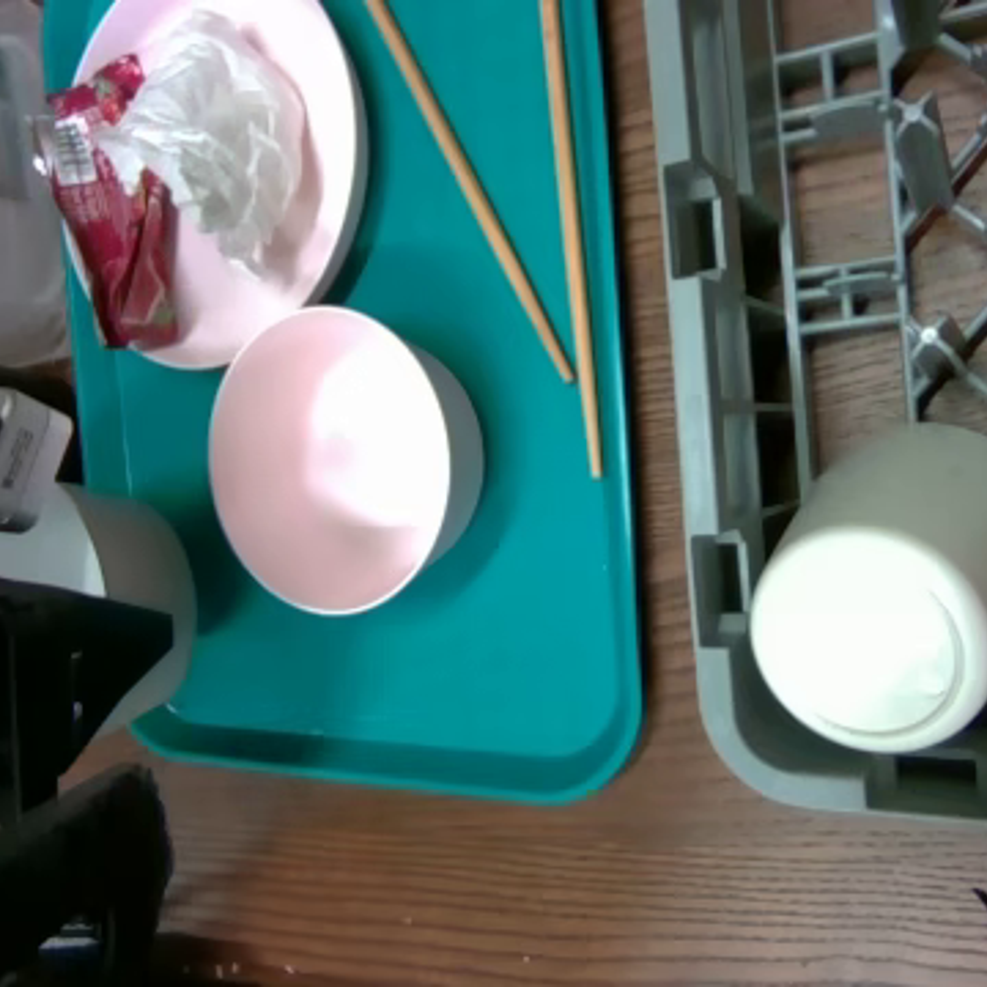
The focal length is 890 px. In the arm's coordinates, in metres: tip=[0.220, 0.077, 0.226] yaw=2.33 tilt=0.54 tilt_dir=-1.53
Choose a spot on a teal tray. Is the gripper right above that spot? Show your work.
Teal tray: pixel (461, 695)
Where the gripper would land: (796, 602)
Offset right in the picture ≈ -0.162 m
Offset up in the picture ≈ -0.078 m
Picture right, in the arm's axes = (cos(yaw), sin(yaw)) = (cos(2.33), sin(2.33)) = (-0.688, 0.725)
Picture up, in the arm's axes = (-sin(yaw), cos(yaw)) = (-0.725, -0.688)
Move = offset right × picture right + offset up × picture up = -0.162 × (-0.688, 0.725) + (-0.078) × (-0.725, -0.688) = (0.168, -0.064) m
Goal = tip + move = (0.220, 0.077) + (0.168, -0.064) = (0.388, 0.013) m
Distance to move = √(0.168² + (-0.064)²) = 0.180 m
Lined up (within 0.02 m)? 0.180 ≥ 0.02, so no
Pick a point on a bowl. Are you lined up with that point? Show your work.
Bowl: pixel (346, 440)
Where the gripper would land: (796, 602)
Offset right in the picture ≈ -0.214 m
Offset up in the picture ≈ 0.031 m
Picture right, in the arm's axes = (cos(yaw), sin(yaw)) = (cos(2.33), sin(2.33)) = (-0.688, 0.725)
Picture up, in the arm's axes = (-sin(yaw), cos(yaw)) = (-0.725, -0.688)
Move = offset right × picture right + offset up × picture up = -0.214 × (-0.688, 0.725) + 0.031 × (-0.725, -0.688) = (0.125, -0.176) m
Goal = tip + move = (0.220, 0.077) + (0.125, -0.176) = (0.345, -0.099) m
Distance to move = √(0.125² + (-0.176)²) = 0.216 m
Lined up (within 0.02 m)? 0.216 ≥ 0.02, so no
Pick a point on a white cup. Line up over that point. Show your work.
White cup: pixel (911, 574)
Where the gripper would land: (796, 602)
Offset right in the picture ≈ 0.025 m
Offset up in the picture ≈ 0.008 m
Picture right, in the arm's axes = (cos(yaw), sin(yaw)) = (cos(2.33), sin(2.33)) = (-0.688, 0.725)
Picture up, in the arm's axes = (-sin(yaw), cos(yaw)) = (-0.725, -0.688)
Move = offset right × picture right + offset up × picture up = 0.025 × (-0.688, 0.725) + 0.008 × (-0.725, -0.688) = (-0.023, 0.013) m
Goal = tip + move = (0.220, 0.077) + (-0.023, 0.013) = (0.197, 0.090) m
Distance to move = √((-0.023)² + 0.013²) = 0.026 m
Lined up before the move (within 0.02 m)? 0.026 ≥ 0.02, so no
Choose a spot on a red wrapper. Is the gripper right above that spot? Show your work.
Red wrapper: pixel (122, 223)
Where the gripper would land: (796, 602)
Offset right in the picture ≈ -0.335 m
Offset up in the picture ≈ 0.131 m
Picture right, in the arm's axes = (cos(yaw), sin(yaw)) = (cos(2.33), sin(2.33)) = (-0.688, 0.725)
Picture up, in the arm's axes = (-sin(yaw), cos(yaw)) = (-0.725, -0.688)
Move = offset right × picture right + offset up × picture up = -0.335 × (-0.688, 0.725) + 0.131 × (-0.725, -0.688) = (0.136, -0.333) m
Goal = tip + move = (0.220, 0.077) + (0.136, -0.333) = (0.356, -0.256) m
Distance to move = √(0.136² + (-0.333)²) = 0.360 m
Lined up (within 0.02 m)? 0.360 ≥ 0.02, so no
